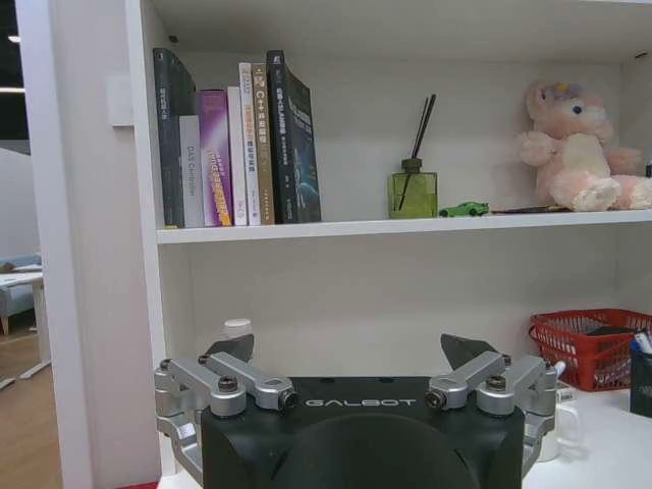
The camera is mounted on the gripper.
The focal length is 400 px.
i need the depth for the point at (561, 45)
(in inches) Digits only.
30.3
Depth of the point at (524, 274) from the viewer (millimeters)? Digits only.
893
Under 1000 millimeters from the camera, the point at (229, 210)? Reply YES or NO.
YES
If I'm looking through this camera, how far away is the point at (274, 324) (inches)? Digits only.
31.8
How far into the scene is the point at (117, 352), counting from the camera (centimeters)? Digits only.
77.0
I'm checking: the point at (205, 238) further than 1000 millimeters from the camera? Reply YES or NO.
NO
